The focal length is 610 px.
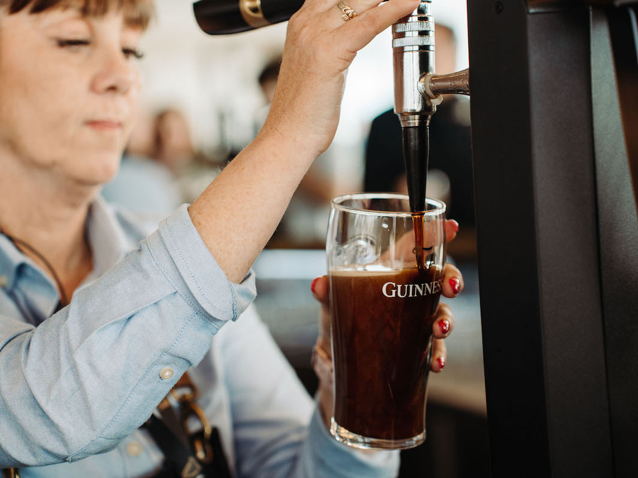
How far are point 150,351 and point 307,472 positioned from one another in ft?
1.94

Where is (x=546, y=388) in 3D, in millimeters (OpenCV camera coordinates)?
(154, 101, 409)

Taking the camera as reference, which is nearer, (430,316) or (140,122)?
(430,316)

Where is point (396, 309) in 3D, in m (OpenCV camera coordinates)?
(0.07, 0.07, 0.58)

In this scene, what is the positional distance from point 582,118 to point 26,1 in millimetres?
969

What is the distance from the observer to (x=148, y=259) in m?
0.53

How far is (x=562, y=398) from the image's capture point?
41 cm

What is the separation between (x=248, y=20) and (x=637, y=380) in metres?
0.45

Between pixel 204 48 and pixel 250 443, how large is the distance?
167 cm

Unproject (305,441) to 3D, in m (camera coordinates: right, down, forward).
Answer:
(-0.02, 0.35, 1.04)

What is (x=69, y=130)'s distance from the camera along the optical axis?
1095mm

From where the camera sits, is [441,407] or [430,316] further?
[441,407]

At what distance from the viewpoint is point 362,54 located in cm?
219

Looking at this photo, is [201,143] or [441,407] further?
[201,143]

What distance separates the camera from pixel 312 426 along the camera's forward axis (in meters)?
1.02

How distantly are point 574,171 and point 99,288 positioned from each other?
15.8 inches

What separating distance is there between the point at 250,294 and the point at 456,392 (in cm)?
157

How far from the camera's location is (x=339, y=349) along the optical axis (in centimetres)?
66

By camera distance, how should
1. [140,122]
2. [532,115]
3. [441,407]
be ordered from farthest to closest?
[140,122]
[441,407]
[532,115]

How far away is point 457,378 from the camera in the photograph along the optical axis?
1988mm

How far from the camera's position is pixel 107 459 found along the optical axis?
911 millimetres

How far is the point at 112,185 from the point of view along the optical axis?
7.29 feet

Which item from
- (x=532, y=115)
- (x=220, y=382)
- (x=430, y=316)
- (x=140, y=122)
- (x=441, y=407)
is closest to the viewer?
(x=532, y=115)
